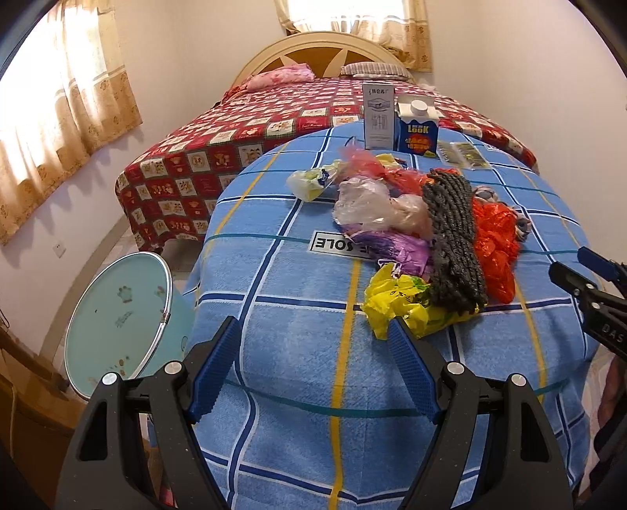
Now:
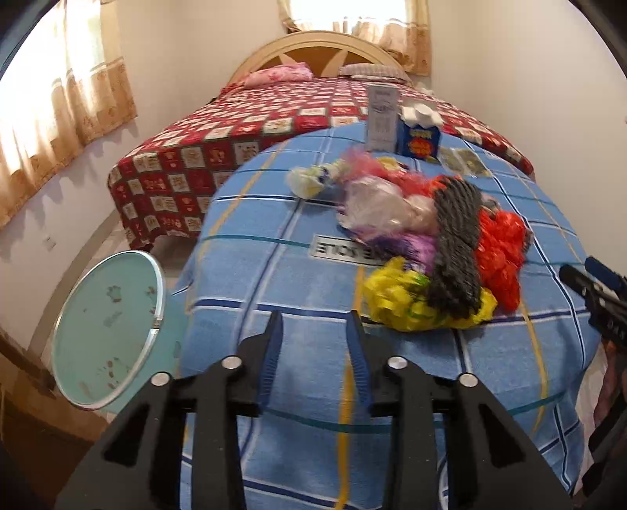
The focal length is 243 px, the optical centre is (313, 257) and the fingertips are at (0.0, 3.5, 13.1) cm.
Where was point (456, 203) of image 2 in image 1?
[450, 197]
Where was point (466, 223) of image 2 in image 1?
[462, 217]
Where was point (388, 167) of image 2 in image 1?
[385, 164]
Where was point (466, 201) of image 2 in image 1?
[460, 195]
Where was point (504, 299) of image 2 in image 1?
[496, 288]
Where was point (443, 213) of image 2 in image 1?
[436, 209]
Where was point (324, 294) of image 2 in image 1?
[320, 286]
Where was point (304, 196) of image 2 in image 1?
[304, 198]
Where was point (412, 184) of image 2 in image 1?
[408, 180]
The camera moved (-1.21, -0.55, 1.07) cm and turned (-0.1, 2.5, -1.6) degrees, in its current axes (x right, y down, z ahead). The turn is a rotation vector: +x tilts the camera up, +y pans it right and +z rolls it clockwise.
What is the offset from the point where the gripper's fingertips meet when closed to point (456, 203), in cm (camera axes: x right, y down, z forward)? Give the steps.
Match in image 1: (450, 197)
Lens distortion: too large to triangulate
Depth by eye: about 15.1 cm
Right of the camera: about 10.4 cm
Down from the camera: about -4.0 cm
Offset = (right, down, depth) - fingertips = (10.4, -4.0, 15.1) - (0.0, 3.5, 13.1) = (10.4, -7.5, 2.0) cm
Would the fingertips close on that exact spot? no
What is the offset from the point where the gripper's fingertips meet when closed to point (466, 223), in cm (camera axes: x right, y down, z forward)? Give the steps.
Match in image 1: (462, 217)
Lens distortion: too large to triangulate
Depth by eye: about 14.2 cm
Right of the camera: about 10.5 cm
Down from the camera: about -2.4 cm
Offset = (right, down, depth) - fingertips = (10.5, -2.4, 14.2) - (0.0, 3.5, 13.1) = (10.5, -5.9, 1.1) cm
Would the fingertips close on that exact spot? no
